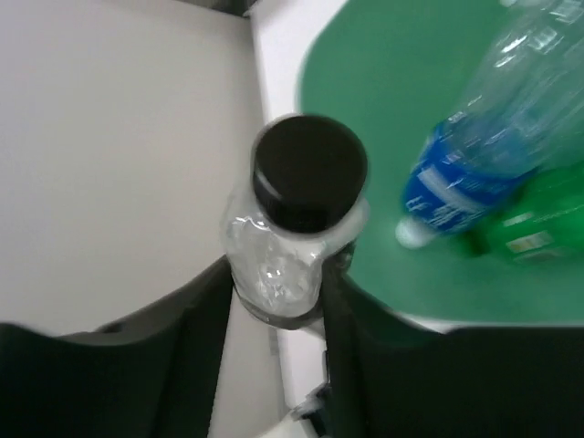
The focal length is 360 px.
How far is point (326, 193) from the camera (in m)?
0.115
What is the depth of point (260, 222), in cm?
12.8
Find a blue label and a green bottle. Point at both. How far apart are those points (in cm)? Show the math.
Blue label: pixel (447, 195), depth ≈ 22.4 cm
Green bottle: pixel (540, 228), depth ≈ 21.2 cm
Difference across the image ≈ 5.5 cm
Depth difference = 22.4 − 21.2 = 1.2 cm
Distance = √(difference across the image² + depth difference²) = √(5.5² + 1.2²) = 5.6 cm
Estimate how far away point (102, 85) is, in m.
0.670
